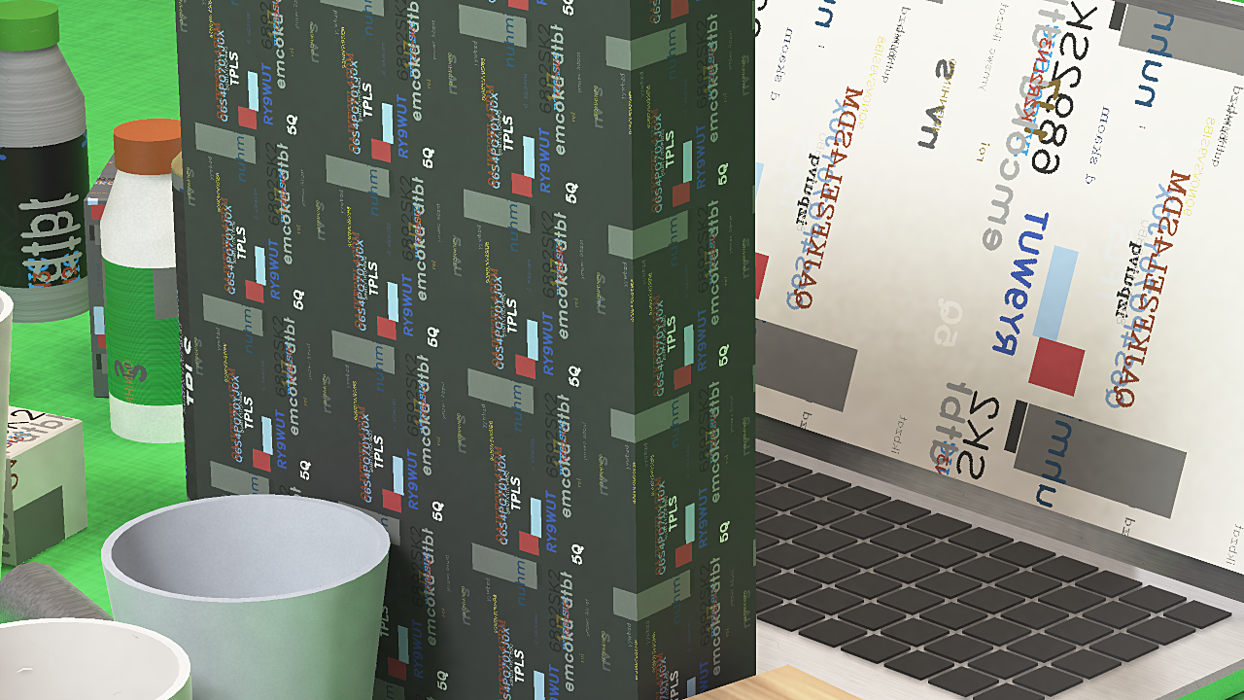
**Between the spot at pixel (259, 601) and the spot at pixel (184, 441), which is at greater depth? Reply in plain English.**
Of the spot at pixel (259, 601) and the spot at pixel (184, 441), the camera is farther from the spot at pixel (184, 441).

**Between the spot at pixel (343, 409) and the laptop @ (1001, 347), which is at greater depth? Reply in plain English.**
Of the spot at pixel (343, 409) and the laptop @ (1001, 347), the camera is farther from the laptop @ (1001, 347).

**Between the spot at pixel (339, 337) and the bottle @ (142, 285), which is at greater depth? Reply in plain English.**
Of the spot at pixel (339, 337) and the bottle @ (142, 285), the camera is farther from the bottle @ (142, 285).

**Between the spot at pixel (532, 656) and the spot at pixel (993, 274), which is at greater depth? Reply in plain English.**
Of the spot at pixel (532, 656) and the spot at pixel (993, 274), the camera is farther from the spot at pixel (993, 274).

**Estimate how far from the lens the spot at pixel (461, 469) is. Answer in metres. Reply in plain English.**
Relative to the camera, the spot at pixel (461, 469) sits at a depth of 1.32m.

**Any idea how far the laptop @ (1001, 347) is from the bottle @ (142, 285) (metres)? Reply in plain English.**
The straight-line distance between the laptop @ (1001, 347) and the bottle @ (142, 285) is 0.32m.

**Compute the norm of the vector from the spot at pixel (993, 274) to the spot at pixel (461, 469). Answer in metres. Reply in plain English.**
The vector from the spot at pixel (993, 274) to the spot at pixel (461, 469) has a length of 0.31m.

